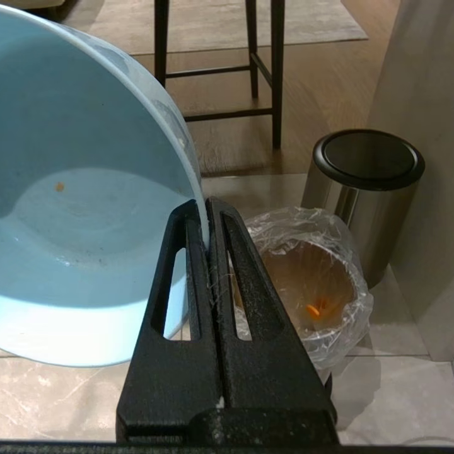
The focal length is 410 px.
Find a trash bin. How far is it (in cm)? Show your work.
Location: (366, 169)
Edges: (306, 182), (403, 220)
Span in pixels = √((403 − 306)² + (220 − 182)²) = 104 px
Real span ≈ 20.1 cm
Distance = focal length × real span / span in pixels = 410 × 20.1 / 104 = 79.2 cm
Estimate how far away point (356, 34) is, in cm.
209.8
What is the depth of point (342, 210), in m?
0.798
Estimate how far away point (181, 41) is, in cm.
217.0
